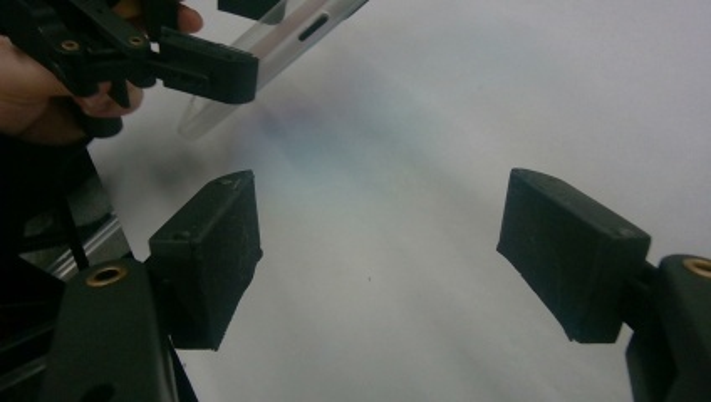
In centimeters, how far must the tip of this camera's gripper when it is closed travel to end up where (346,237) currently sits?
10.3

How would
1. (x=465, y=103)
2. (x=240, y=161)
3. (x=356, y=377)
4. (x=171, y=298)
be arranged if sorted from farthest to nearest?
(x=240, y=161) → (x=465, y=103) → (x=356, y=377) → (x=171, y=298)

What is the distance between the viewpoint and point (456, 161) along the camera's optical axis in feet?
0.698

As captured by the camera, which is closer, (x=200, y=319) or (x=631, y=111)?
(x=200, y=319)

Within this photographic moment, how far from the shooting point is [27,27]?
0.478ft

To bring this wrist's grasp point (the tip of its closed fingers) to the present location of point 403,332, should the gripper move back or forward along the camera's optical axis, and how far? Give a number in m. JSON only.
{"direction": "forward", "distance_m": 0.068}

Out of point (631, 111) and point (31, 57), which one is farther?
point (631, 111)

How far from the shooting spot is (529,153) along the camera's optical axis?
201mm

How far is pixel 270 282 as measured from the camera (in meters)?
0.215

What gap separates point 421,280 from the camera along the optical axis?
0.188 metres

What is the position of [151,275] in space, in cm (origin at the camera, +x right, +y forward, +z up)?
(-4.0, 7.2, -1.5)

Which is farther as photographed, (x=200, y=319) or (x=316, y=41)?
(x=316, y=41)

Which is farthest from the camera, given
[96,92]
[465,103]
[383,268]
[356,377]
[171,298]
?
[465,103]

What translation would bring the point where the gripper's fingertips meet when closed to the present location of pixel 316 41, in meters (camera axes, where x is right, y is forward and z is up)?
(-0.025, 0.041, 0.074)

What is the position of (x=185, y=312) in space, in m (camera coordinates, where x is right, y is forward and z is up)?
(-0.035, 0.075, -0.023)

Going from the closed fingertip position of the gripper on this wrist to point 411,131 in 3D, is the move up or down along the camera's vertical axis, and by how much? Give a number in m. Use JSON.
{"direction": "up", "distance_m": 0.051}

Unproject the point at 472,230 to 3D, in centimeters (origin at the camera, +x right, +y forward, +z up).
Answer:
(6.2, 19.2, -1.6)

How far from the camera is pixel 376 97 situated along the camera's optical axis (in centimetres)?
25.4

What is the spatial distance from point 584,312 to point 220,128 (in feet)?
0.913

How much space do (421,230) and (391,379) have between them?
0.077 meters

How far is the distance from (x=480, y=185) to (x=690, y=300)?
149 millimetres

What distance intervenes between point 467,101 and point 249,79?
0.448ft

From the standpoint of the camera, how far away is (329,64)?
0.283 meters

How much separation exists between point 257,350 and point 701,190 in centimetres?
23.3

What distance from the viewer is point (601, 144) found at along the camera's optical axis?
0.191 meters

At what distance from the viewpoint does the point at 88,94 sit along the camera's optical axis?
0.493 feet

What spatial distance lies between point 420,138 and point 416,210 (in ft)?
0.162
